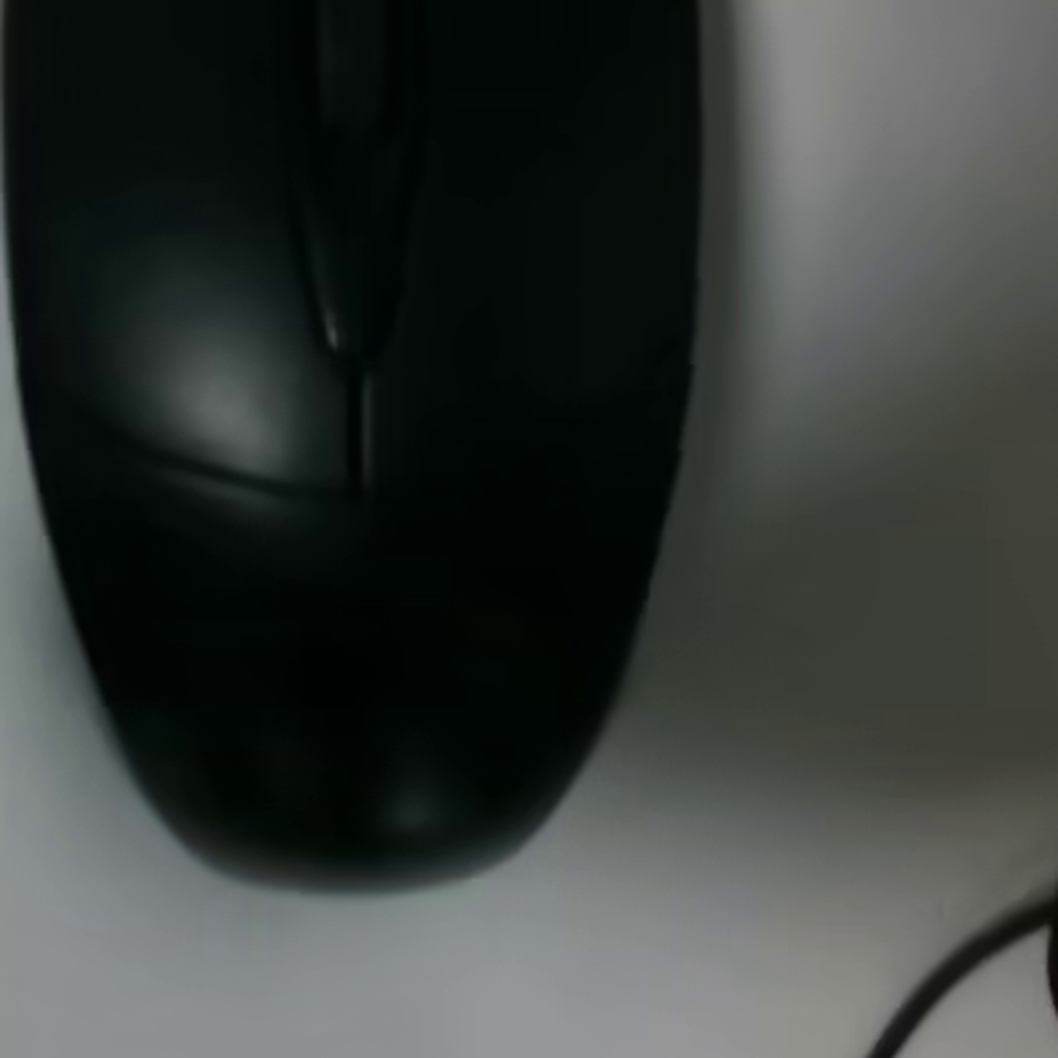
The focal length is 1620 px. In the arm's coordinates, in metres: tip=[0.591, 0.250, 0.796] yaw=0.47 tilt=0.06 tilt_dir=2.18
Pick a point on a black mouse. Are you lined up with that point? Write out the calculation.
Black mouse: pixel (349, 111)
Spot straight below the gripper: (354, 786)
Error right in the picture ~ 0.000 m
Error up in the picture ~ 0.055 m
Picture right, in the arm's axes = (cos(yaw), sin(yaw)) = (cos(0.47), sin(0.47)) = (0.892, 0.453)
Picture up, in the arm's axes = (-sin(yaw), cos(yaw)) = (-0.453, 0.892)
Move = error right * picture right + error up * picture up = 0.000 * (0.892, 0.453) + 0.055 * (-0.453, 0.892) = (-0.025, 0.049) m
Goal = tip + move = (0.591, 0.250) + (-0.025, 0.049) = (0.566, 0.299) m
Length of the move = sqrt((-0.025)**2 + 0.049**2) = 0.055 m
Lined up (within 0.02 m)? 0.055 >= 0.02, so no
